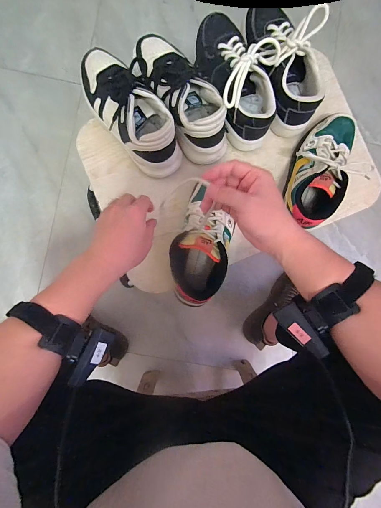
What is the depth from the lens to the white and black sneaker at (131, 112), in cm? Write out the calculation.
Opposite edges: (83, 56), (178, 168)
Physical size across the view: about 27.9 cm
Apparent size = sqrt((178 - 83)^2 + (168 - 56)^2) = 147 px
Focal length: about 250 px
Distance = focal length * physical size / apparent size = 250 * 27.9 / 147 = 47.4 cm
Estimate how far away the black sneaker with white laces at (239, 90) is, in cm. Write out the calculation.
Opposite edges: (206, 16), (262, 142)
Physical size across the view: about 27.2 cm
Apparent size = sqrt((262 - 206)^2 + (142 - 16)^2) = 138 px
Distance = focal length * physical size / apparent size = 250 * 27.2 / 138 = 49.3 cm
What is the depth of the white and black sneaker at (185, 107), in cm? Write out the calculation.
Opposite edges: (145, 35), (222, 157)
Physical size across the view: about 27.9 cm
Apparent size = sqrt((222 - 145)^2 + (157 - 35)^2) = 144 px
Distance = focal length * physical size / apparent size = 250 * 27.9 / 144 = 48.4 cm
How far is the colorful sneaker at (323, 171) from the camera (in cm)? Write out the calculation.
Opposite edges: (336, 114), (306, 228)
Physical size across the view: about 23.7 cm
Apparent size = sqrt((336 - 306)^2 + (228 - 114)^2) = 118 px
Distance = focal length * physical size / apparent size = 250 * 23.7 / 118 = 50.2 cm
